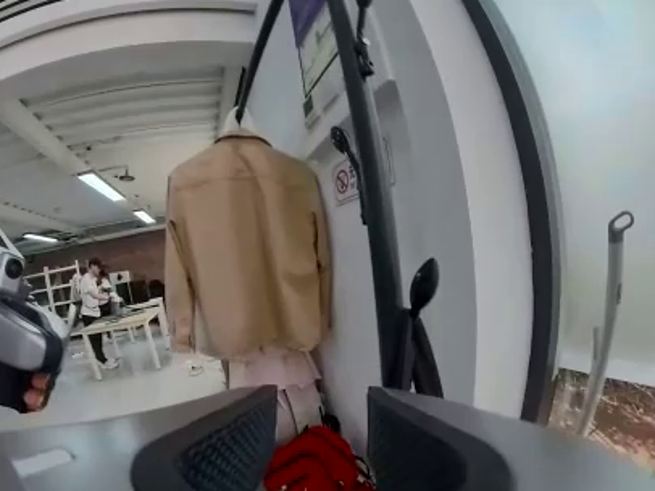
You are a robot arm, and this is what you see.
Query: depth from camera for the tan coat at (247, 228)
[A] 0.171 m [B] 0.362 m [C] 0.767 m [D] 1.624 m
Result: [C]
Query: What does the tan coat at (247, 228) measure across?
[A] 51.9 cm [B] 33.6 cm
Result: [A]
